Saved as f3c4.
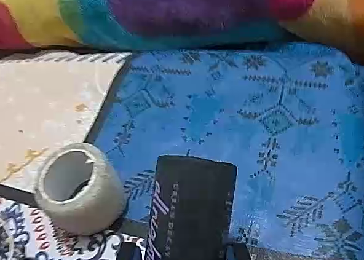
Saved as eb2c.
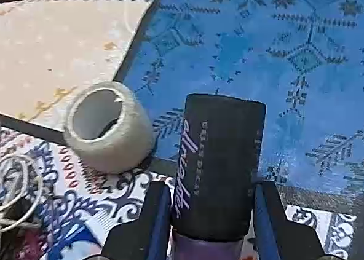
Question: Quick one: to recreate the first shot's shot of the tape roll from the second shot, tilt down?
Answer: no

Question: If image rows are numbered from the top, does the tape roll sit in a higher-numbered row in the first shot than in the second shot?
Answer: yes

